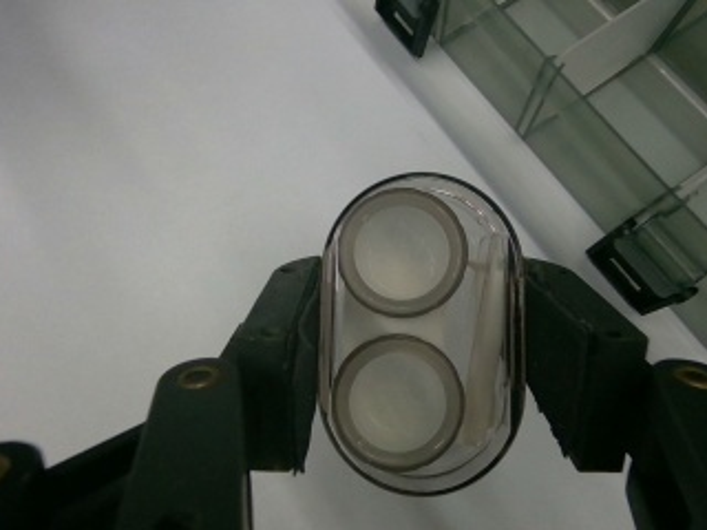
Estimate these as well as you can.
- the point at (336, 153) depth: 6.8 inches.
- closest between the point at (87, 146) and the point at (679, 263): The point at (679, 263).
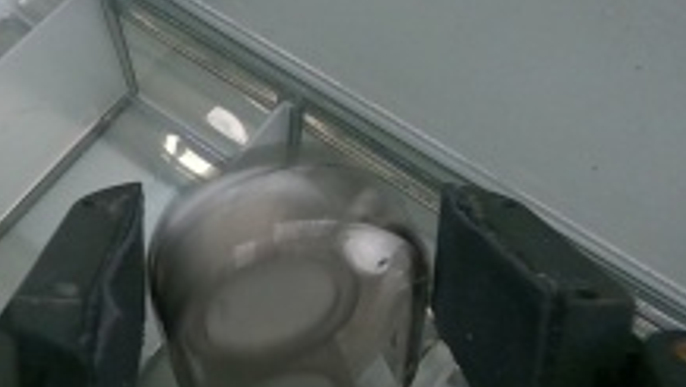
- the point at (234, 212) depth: 3.2 inches.
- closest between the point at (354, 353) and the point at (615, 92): The point at (354, 353).
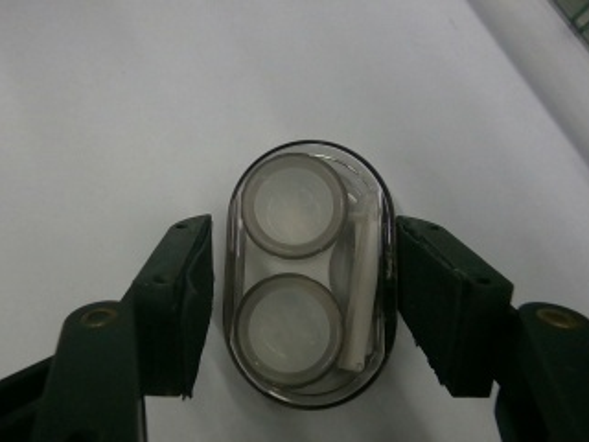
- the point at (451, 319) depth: 2.7 inches.
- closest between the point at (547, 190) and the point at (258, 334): The point at (258, 334).
